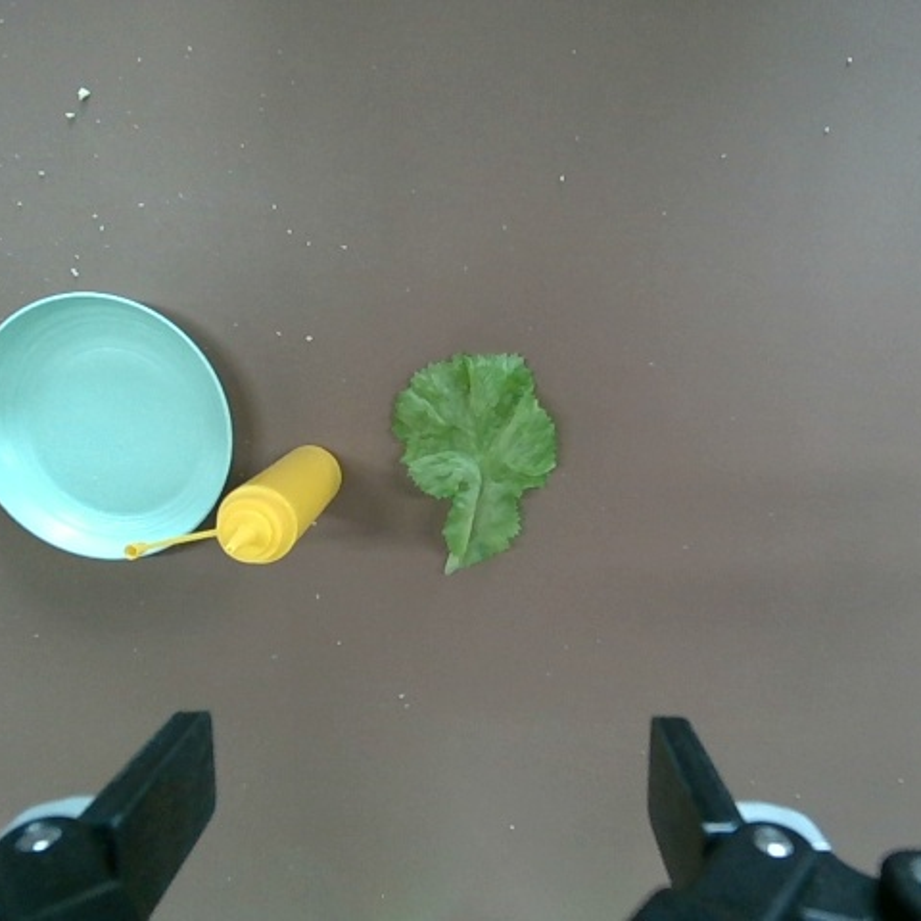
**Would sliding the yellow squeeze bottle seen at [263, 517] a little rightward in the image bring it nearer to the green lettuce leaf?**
yes

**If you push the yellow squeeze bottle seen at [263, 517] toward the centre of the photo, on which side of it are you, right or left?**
left

